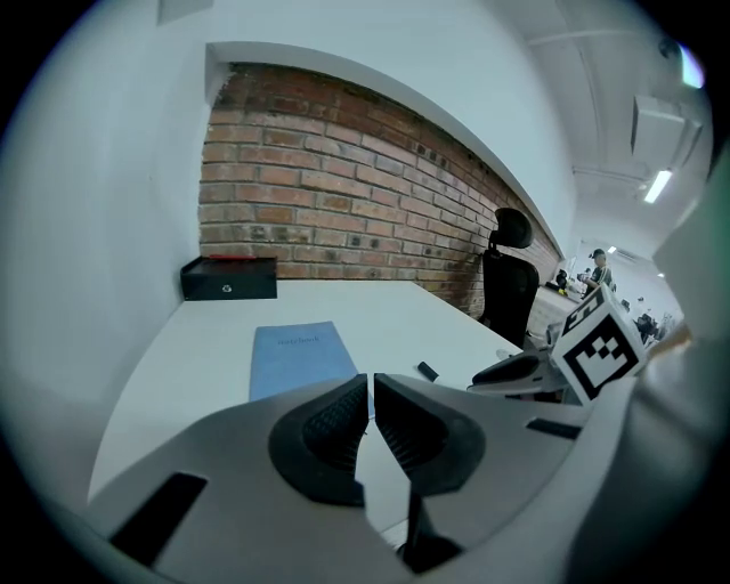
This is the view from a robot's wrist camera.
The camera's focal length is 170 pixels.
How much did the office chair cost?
Can't tell from the photo.
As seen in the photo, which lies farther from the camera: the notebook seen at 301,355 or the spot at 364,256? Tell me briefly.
The farther one is the spot at 364,256.
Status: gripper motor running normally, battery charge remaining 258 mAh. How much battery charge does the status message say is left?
The status message says 258 mAh is left.
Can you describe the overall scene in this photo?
A gripper is held over a white desk with a blue notebook, a black box with a lock and a small dark object on it. Behind the desk is a brick wall set into a white surround, with a black office chair beside it. On the right are another gripper device with a black-and-white marker cube and, farther back, a bright room with people in it.
